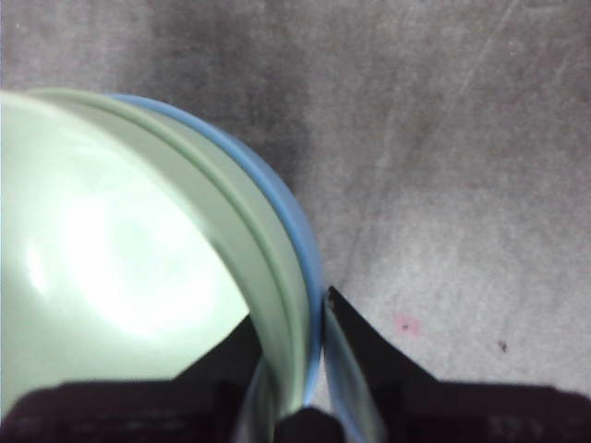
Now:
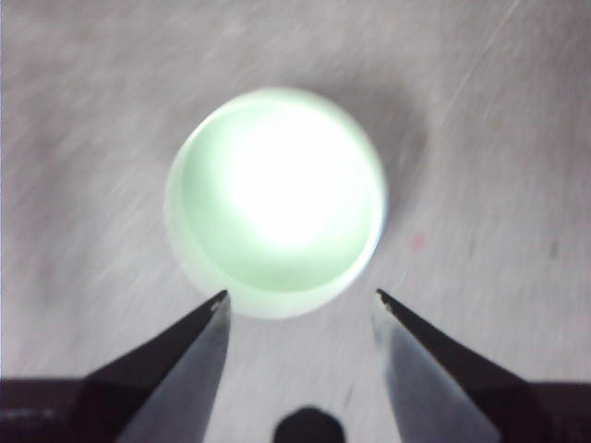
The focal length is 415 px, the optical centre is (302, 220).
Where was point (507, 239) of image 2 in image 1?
[569, 326]
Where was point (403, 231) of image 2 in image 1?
[378, 298]
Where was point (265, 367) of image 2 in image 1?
out of view
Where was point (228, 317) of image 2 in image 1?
on the gripper
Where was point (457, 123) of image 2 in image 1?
[492, 96]
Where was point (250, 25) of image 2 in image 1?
out of view
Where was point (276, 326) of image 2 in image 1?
hidden
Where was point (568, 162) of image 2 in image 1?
out of view
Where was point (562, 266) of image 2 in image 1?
out of view
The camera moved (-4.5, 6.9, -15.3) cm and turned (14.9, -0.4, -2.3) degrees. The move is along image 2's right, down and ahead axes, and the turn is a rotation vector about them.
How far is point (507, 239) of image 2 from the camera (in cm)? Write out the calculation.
Same point in image 1: (569, 326)
Lens distortion: small
With the camera's turn undone = (569, 326) rotated by (-14.9, 0.4, 2.3) degrees = (597, 466)
Disparity in y = 466 − 239 = 227 px
Pixels from centre = 466 − 220 = 246 px
Depth = (focal length × move down − pixels from centre × move ahead) / disparity = (415 × 6.9 − 246 × (-15.3)) / 227 = (2863.5 − (-3763.8)) / 227 = 6627.3 / 227 = 29.2 cm
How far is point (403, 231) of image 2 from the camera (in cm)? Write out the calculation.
Same point in image 1: (378, 298)
Lens distortion: small
With the camera's turn undone = (378, 298) rotated by (-14.9, 0.4, 2.3) degrees = (382, 422)
Disparity in y = 422 − 231 = 191 px
Pixels from centre = 422 − 220 = 202 px
Depth = (focal length × move down − pixels from centre × move ahead) / disparity = (415 × 6.9 − 202 × (-15.3)) / 191 = (2863.5 − (-3090.6)) / 191 = 5954.1 / 191 = 31.2 cm
